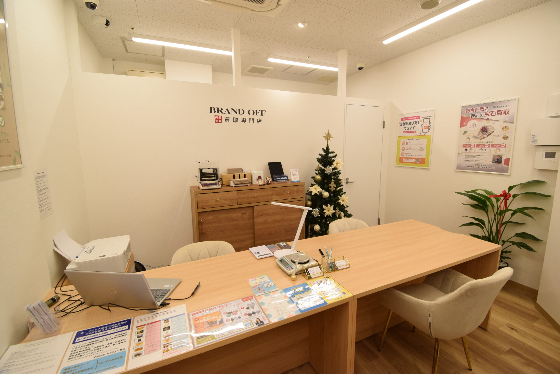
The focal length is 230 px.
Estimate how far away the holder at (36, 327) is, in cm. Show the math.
Edge pixels: (28, 327), (61, 320)
Actual size ~ 14.3 cm
Size in the image = sqrt((61 - 28)**2 + (327 - 320)**2) = 34 px
Depth = focal length * actual size / size in the image = 230 * 14.3 / 34 = 96.7 cm
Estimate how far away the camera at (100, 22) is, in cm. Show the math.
Edge pixels: (91, 19), (109, 23)
Actual size ~ 18.9 cm
Size in the image = sqrt((109 - 91)**2 + (23 - 19)**2) = 18 px
Depth = focal length * actual size / size in the image = 230 * 18.9 / 18 = 241.5 cm
